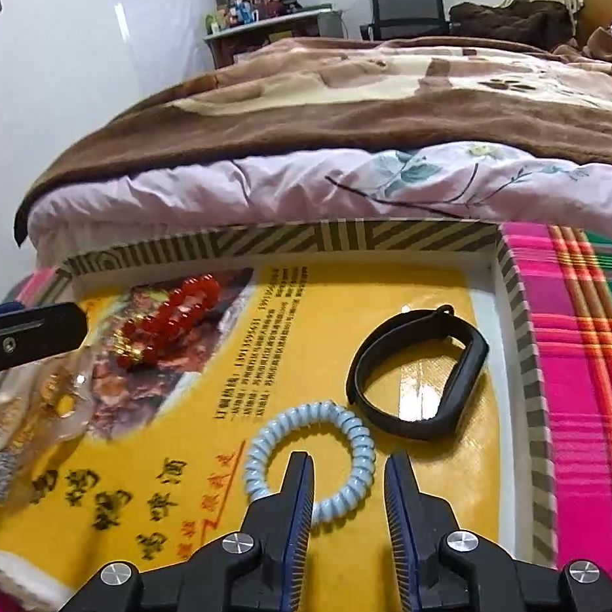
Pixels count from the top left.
Can you estimate how wide the black wristband located at (408, 328) actually is? Answer: 5.2cm
How far does the black wristband located at (408, 328) lie from the point of view of this shot? Answer: 18.4cm
